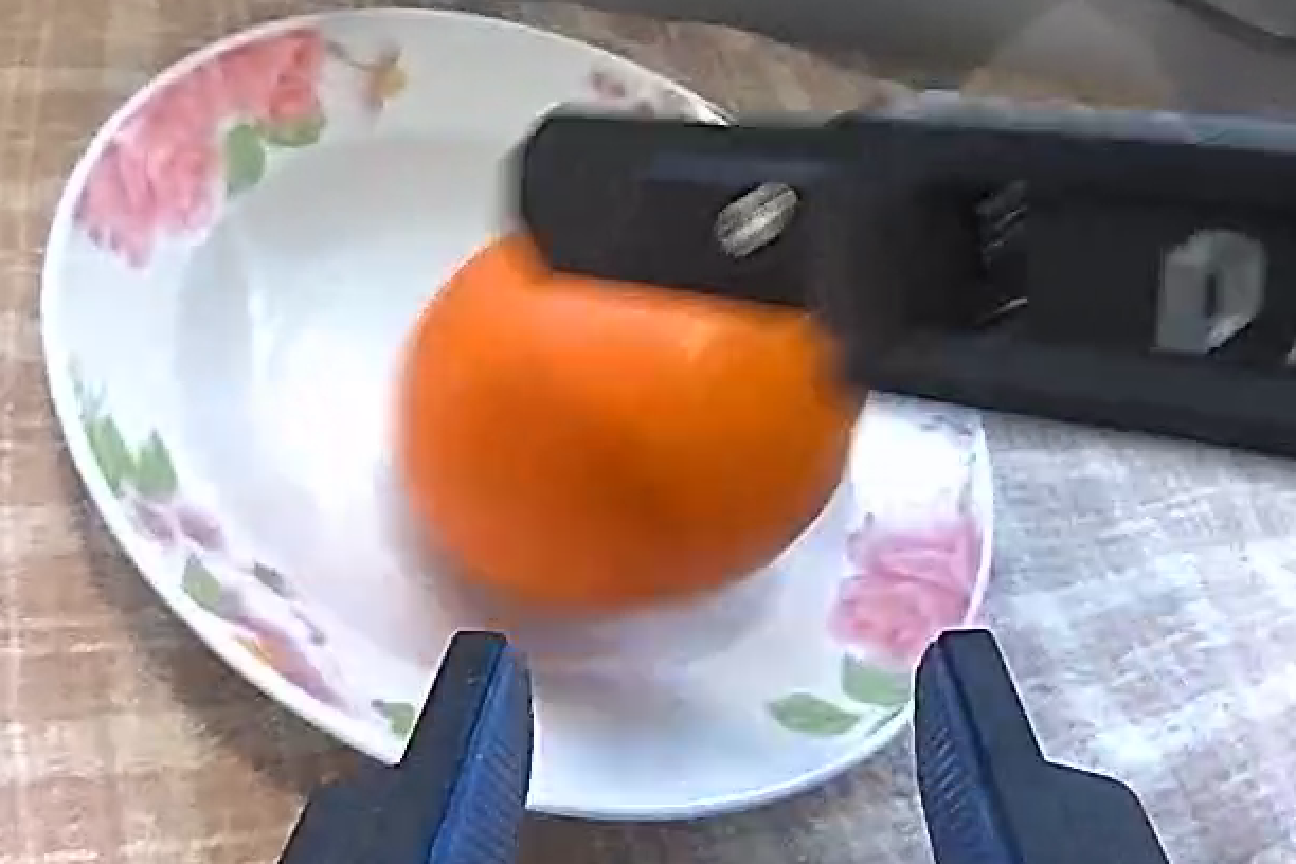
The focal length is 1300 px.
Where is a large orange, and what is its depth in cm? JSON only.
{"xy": [598, 439], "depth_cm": 17.5}
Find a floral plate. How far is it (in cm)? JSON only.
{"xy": [255, 229], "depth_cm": 23.3}
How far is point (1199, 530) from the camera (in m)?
0.332
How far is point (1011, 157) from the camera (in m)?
0.074
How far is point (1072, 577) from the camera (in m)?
0.298
